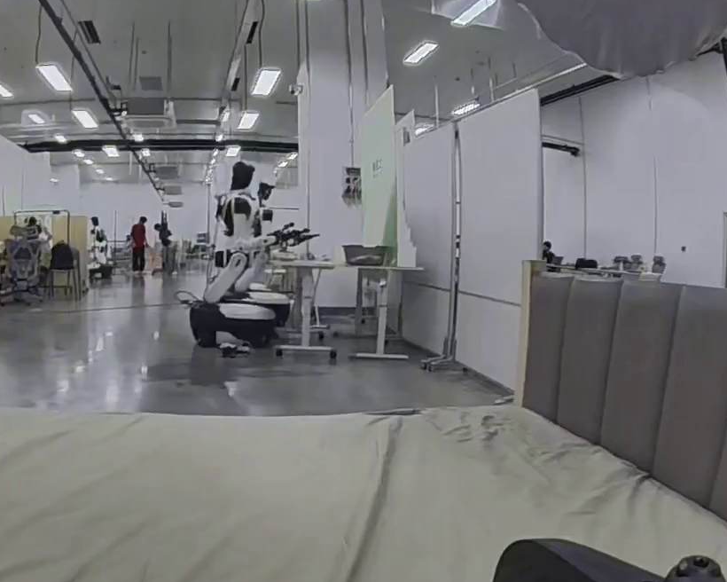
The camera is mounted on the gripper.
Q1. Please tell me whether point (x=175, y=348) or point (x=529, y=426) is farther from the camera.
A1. point (x=175, y=348)

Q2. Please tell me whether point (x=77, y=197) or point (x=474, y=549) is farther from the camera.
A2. point (x=77, y=197)

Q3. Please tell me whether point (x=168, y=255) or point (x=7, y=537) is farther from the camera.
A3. point (x=168, y=255)

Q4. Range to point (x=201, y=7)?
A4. 21.8 feet

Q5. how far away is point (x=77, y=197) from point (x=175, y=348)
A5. 14.3 feet

